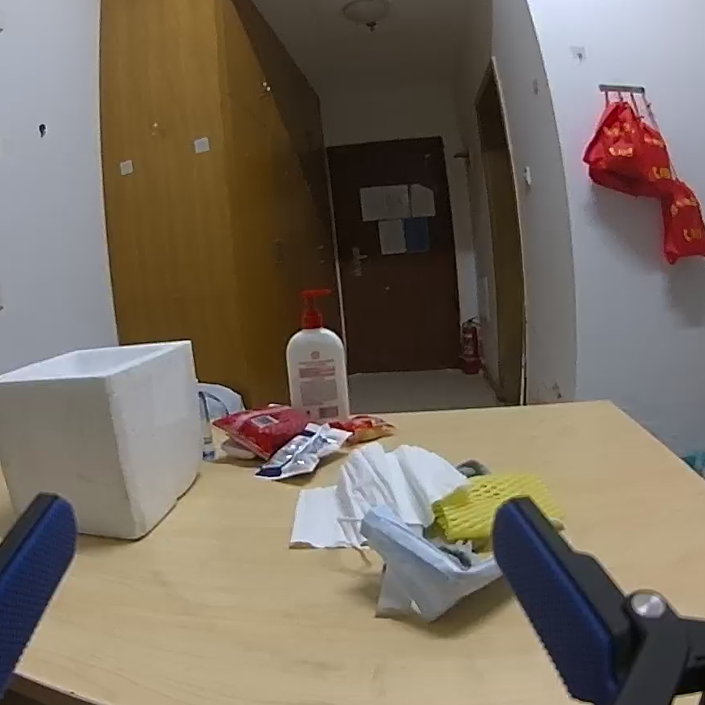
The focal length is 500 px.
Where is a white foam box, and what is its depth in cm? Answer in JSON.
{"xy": [95, 427], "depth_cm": 41.6}
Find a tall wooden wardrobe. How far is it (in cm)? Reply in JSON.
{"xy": [212, 126], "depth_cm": 185.7}
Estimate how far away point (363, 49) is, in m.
3.13
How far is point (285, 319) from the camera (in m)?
2.61
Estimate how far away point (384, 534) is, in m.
0.31
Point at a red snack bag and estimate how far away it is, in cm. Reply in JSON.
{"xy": [257, 431], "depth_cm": 60.3}
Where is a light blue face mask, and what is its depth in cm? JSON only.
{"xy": [424, 577], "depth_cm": 28.2}
